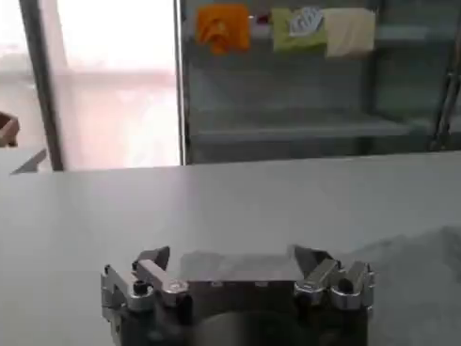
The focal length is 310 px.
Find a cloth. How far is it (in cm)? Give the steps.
Pixel: (223, 18)
Endpoints: (197, 29), (249, 29)
Span in pixels = 249 - 197 = 52 px
Real span ≈ 17.7 cm
Depth = focal length * real span / span in pixels = 310 * 17.7 / 52 = 105.5 cm
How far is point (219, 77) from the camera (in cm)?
145.1
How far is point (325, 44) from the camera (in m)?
1.090
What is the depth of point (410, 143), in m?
1.300
